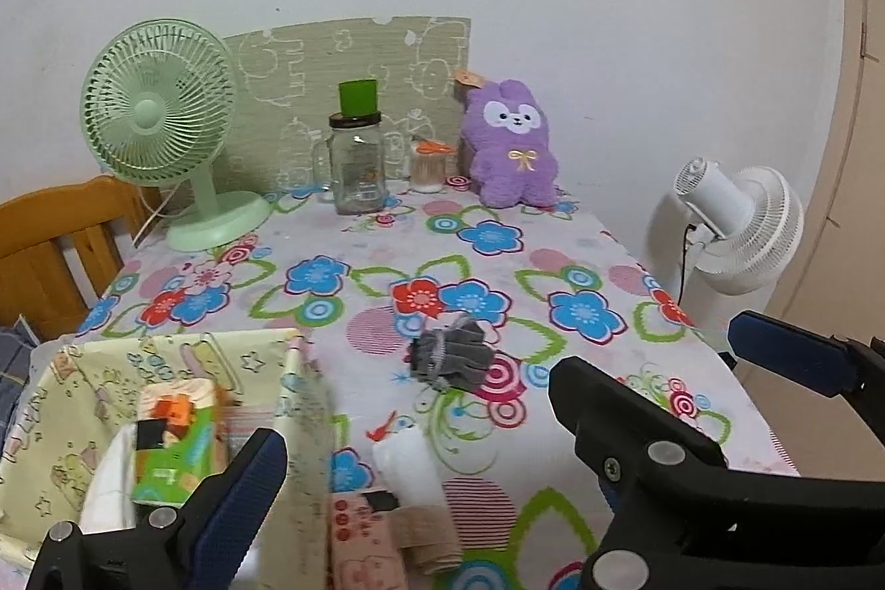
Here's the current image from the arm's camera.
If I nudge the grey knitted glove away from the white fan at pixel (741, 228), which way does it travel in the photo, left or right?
left
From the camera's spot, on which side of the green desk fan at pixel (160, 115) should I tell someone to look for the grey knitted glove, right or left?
right
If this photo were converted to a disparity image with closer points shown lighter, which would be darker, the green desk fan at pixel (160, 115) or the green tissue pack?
the green desk fan
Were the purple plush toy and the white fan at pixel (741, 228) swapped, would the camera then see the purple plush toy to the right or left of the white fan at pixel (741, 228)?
right
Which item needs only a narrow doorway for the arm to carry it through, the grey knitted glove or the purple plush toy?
the grey knitted glove
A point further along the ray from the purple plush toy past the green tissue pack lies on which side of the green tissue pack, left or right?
left
